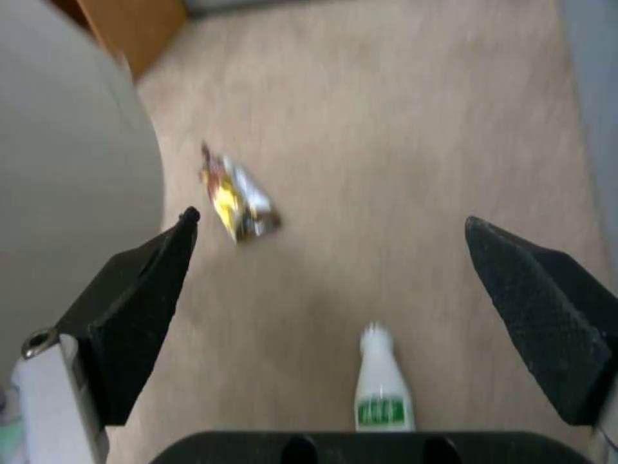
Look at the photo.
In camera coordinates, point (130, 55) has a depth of 0.78 metres.
